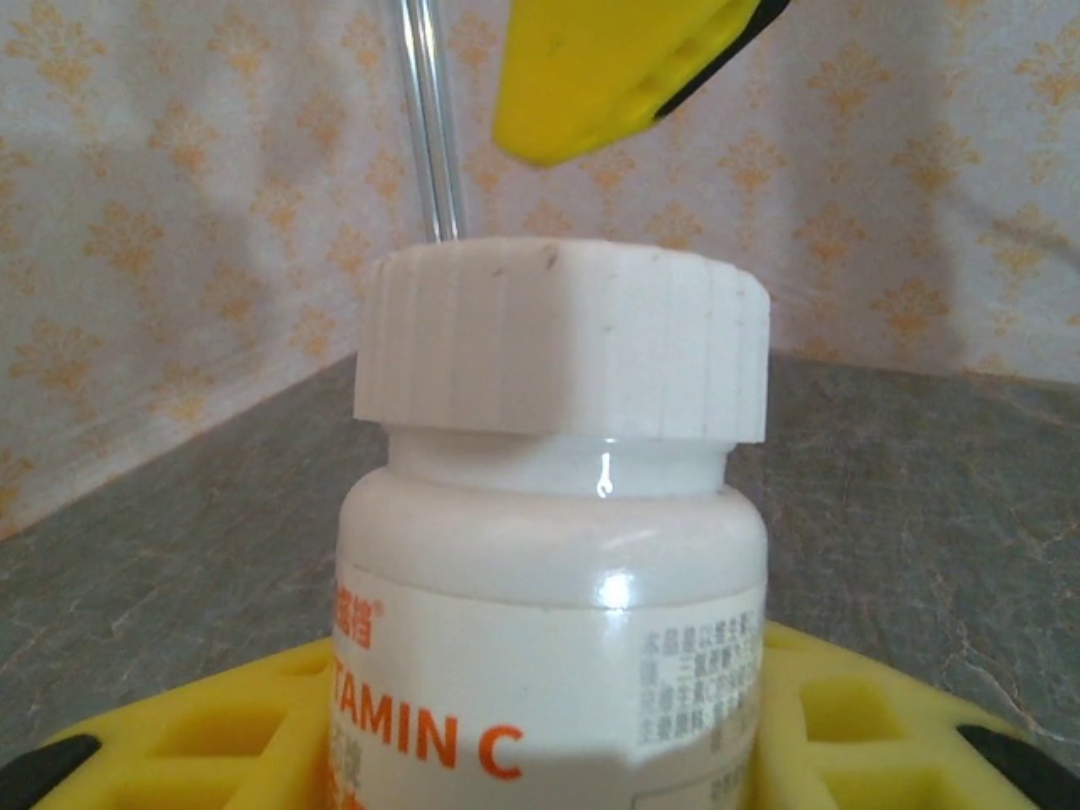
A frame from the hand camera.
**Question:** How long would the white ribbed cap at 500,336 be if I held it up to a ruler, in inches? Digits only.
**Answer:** 1.5

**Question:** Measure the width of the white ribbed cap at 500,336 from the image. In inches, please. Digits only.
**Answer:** 0.6

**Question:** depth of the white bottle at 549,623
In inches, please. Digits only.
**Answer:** 2.0

